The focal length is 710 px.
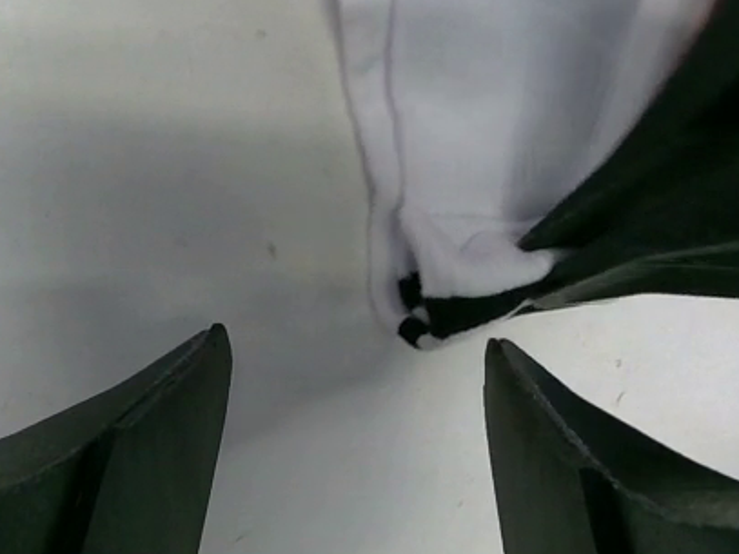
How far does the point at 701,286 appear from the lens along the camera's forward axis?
17.7 cm

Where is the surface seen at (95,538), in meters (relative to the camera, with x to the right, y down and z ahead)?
(-0.032, 0.031, 0.084)

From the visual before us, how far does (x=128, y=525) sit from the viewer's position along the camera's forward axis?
0.309 feet

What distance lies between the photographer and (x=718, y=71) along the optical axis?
0.437ft

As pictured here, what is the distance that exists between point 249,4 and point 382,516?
0.15 meters

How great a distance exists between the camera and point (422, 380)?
0.689ft

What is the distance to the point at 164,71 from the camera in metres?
0.15

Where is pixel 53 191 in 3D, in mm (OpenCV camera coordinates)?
(-66, -18, 149)

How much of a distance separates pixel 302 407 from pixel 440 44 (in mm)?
103

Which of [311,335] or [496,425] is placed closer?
[496,425]

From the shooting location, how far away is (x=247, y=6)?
16.0cm

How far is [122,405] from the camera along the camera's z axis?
0.10 m

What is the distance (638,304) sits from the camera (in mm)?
251

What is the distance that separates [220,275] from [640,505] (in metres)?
0.12

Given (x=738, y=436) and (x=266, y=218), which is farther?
(x=738, y=436)

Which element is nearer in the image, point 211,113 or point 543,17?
point 211,113

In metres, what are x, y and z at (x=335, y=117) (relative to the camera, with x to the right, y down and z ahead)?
(-0.009, -0.040, 0.177)

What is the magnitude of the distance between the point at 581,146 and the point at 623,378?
3.53 inches

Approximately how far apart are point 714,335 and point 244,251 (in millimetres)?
200

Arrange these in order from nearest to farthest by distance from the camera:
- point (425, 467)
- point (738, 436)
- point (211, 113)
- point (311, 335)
point (211, 113)
point (311, 335)
point (425, 467)
point (738, 436)

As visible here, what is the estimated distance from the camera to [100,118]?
150 mm

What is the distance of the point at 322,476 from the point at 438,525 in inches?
1.96

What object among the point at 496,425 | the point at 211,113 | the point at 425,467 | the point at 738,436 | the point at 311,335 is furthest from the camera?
the point at 738,436
